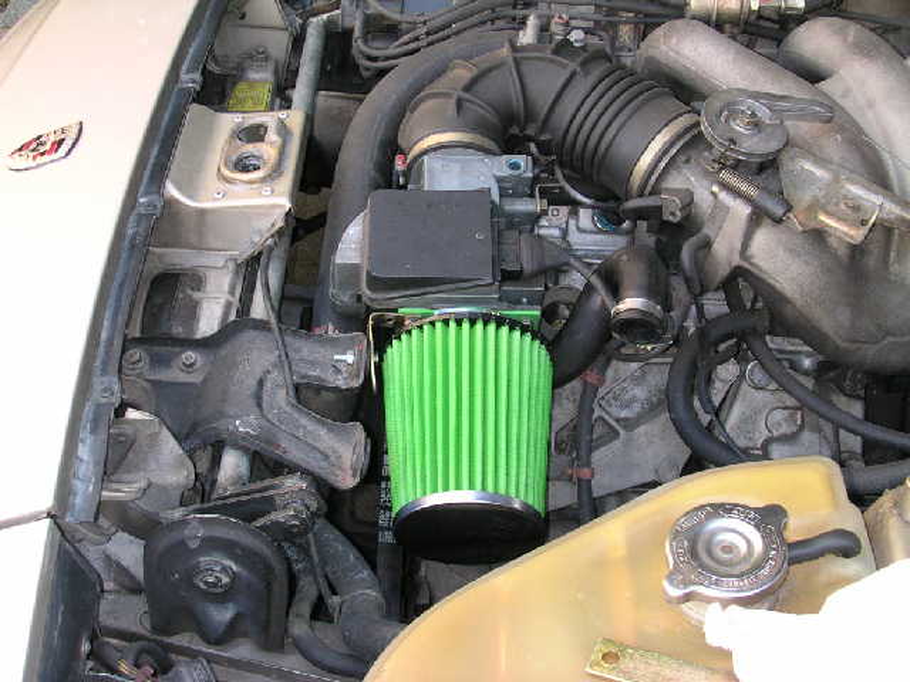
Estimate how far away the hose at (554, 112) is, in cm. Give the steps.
Endpoints: (420, 94), (690, 139)
Real size ≈ 23.0 cm
Size in the image = √((690 − 420)² + (139 − 94)²) = 274 px
Focal length ≈ 1290 px
Distance from the camera = focal length × real size / size in the image = 1290 × 23.0 / 274 = 108.3 cm
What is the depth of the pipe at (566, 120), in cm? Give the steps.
Endpoints: (417, 96), (690, 140)
Real size ≈ 23.2 cm
Size in the image = √((690 − 417)² + (140 − 96)²) = 277 px
Distance from the camera = focal length × real size / size in the image = 1290 × 23.2 / 277 = 108.0 cm
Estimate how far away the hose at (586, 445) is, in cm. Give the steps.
Endpoints: (605, 347), (582, 523)
Real size ≈ 14.6 cm
Size in the image = √((605 − 582)² + (523 − 347)²) = 177 px
Distance from the camera = focal length × real size / size in the image = 1290 × 14.6 / 177 = 106.4 cm
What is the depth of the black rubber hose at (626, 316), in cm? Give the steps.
Endpoints: (548, 345), (669, 286)
Real size ≈ 10.9 cm
Size in the image = √((669 − 548)² + (345 − 286)²) = 135 px
Distance from the camera = focal length × real size / size in the image = 1290 × 10.9 / 135 = 104.2 cm
